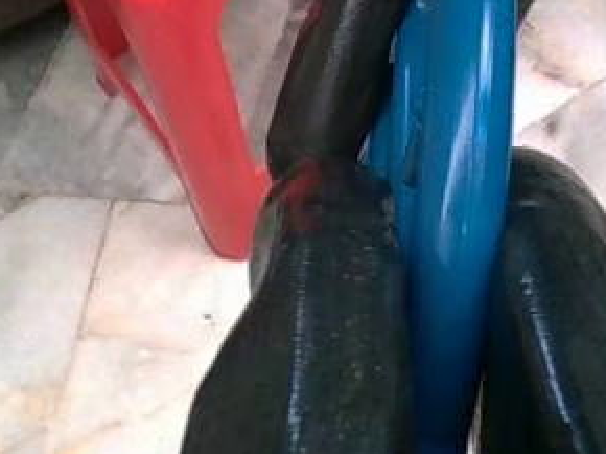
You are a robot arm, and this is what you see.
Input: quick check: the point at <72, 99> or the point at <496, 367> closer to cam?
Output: the point at <496, 367>
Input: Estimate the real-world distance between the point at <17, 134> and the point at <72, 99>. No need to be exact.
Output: 8 cm
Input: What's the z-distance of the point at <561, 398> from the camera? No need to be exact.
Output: 6 cm
